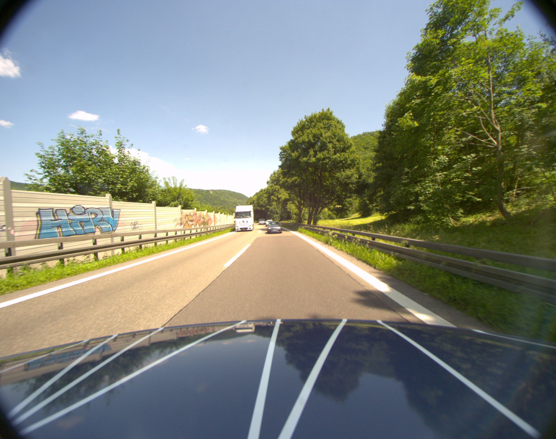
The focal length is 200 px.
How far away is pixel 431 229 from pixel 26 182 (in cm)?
2639

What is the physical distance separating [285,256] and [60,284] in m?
7.56

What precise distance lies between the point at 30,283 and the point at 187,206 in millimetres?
17264

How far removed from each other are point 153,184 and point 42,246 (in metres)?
15.3

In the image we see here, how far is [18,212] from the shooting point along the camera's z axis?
673 centimetres

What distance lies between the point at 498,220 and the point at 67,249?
24.2m

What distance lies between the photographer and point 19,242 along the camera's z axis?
676 cm

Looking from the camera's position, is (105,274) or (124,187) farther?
(124,187)

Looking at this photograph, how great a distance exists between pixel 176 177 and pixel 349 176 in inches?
754

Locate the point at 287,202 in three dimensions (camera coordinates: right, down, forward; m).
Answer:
(2.62, -6.35, 63.73)

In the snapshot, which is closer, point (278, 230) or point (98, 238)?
point (98, 238)

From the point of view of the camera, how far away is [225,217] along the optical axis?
129 ft

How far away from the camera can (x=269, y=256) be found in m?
8.86

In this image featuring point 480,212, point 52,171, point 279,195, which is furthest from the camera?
point 279,195

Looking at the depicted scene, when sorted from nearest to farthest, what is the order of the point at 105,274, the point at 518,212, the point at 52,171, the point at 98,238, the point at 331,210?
the point at 105,274, the point at 98,238, the point at 52,171, the point at 518,212, the point at 331,210

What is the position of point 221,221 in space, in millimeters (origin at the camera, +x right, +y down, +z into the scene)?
(-10326, -94, 34792)

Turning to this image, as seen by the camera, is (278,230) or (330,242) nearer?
(330,242)

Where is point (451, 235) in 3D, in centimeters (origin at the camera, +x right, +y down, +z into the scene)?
(1083, 84, 1228)

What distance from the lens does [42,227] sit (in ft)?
24.3

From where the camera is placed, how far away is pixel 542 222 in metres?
10.3

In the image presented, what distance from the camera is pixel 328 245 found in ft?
36.4

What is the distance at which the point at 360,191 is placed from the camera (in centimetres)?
2376

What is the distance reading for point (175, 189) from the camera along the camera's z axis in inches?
865
